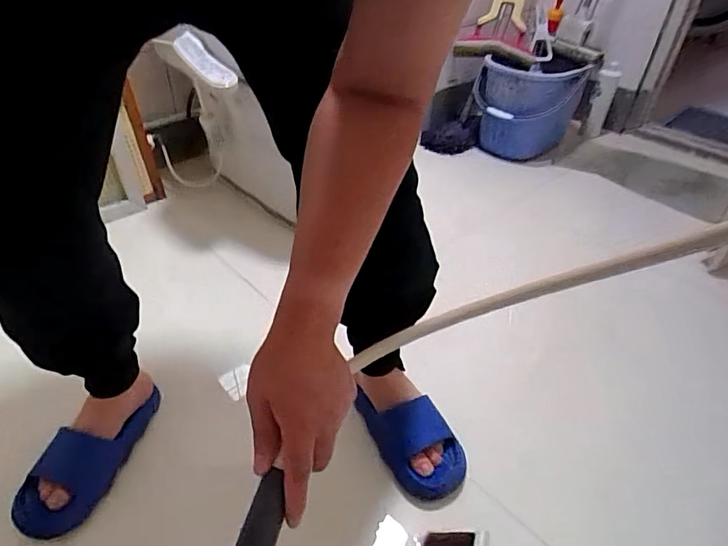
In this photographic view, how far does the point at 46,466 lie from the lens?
2.339ft

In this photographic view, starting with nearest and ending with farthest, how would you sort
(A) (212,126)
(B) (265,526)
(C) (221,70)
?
1. (B) (265,526)
2. (C) (221,70)
3. (A) (212,126)

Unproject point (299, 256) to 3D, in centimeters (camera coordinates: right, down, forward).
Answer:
(-5.8, -1.5, 41.6)

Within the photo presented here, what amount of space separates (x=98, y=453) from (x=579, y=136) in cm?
205.9

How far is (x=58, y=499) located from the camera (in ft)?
2.274

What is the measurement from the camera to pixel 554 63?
173.4 centimetres

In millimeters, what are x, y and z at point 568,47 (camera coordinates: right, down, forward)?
(732, -812, 1754)

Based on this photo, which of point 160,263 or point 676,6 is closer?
point 160,263

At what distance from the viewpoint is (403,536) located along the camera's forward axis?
0.713 meters

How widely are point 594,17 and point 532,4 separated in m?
0.225

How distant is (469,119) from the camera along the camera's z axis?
75.28 inches

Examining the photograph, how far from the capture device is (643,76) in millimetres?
1938

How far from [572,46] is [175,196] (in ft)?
4.846

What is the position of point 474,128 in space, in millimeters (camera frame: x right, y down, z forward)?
(425, -561, 1874)

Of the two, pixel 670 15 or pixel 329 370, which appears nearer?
pixel 329 370

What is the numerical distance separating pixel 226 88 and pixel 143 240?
1.870 ft

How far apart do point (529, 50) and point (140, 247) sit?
1.522 metres

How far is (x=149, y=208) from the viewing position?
1403mm

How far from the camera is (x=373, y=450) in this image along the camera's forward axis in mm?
800

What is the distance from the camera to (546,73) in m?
1.726

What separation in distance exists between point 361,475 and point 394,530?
9.3 cm

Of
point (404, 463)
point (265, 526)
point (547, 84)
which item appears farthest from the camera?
point (547, 84)
